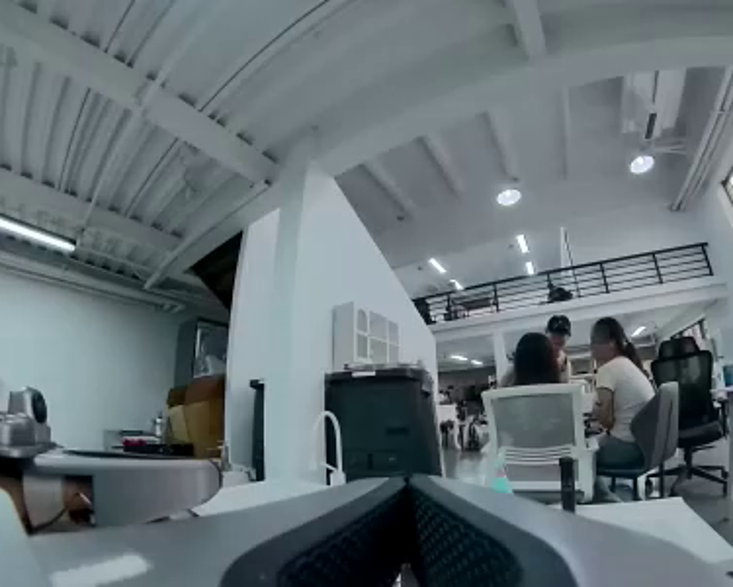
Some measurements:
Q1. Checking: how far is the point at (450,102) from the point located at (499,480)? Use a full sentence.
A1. Measured point to point, the point at (450,102) and the point located at (499,480) are 5.6 feet apart.

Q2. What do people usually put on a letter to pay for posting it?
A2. A postage stamp

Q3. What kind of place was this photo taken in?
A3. It was taken indoors, in a workshop-like office with a high ceiling and a railed upper level.

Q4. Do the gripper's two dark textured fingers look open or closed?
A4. Closed, or nearly so

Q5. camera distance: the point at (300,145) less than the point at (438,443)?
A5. no

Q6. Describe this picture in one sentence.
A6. A wide-angle view from behind a gripper shows a bright, white, high-ceilinged room where a few people are gathered near office chairs, with a large dark bin-like object by a white wall.

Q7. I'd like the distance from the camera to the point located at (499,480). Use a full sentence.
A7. The camera is separated from the point located at (499,480) by 2.3 feet.

